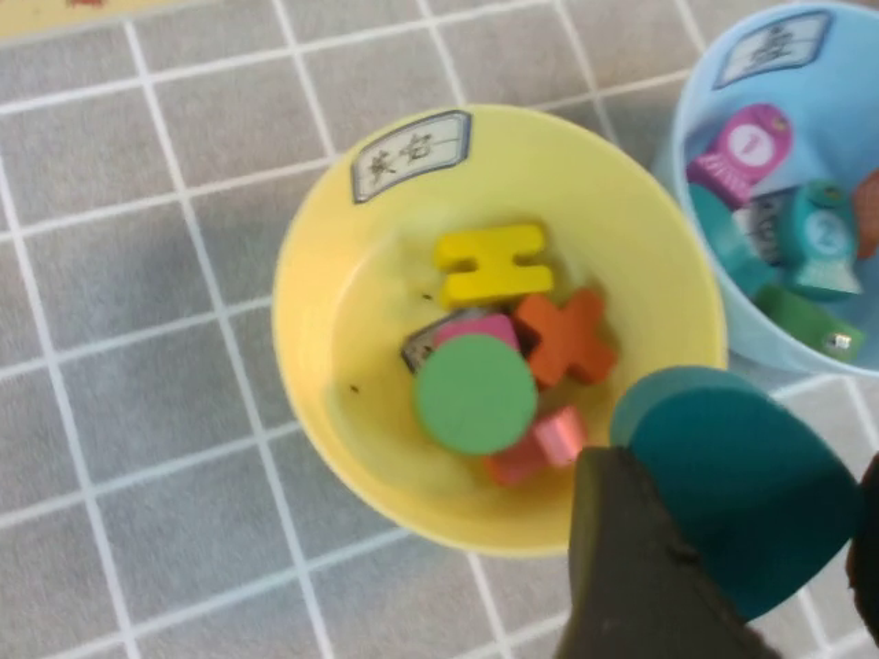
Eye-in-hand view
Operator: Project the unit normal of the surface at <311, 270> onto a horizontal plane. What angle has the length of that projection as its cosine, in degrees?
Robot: 17
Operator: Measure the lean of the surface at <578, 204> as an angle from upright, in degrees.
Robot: 15
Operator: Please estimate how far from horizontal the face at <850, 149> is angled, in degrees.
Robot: 48
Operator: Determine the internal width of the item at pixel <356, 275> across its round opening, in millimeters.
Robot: 110
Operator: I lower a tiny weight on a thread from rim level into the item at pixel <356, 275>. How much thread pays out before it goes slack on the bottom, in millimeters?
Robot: 47
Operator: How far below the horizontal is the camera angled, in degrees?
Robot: 72
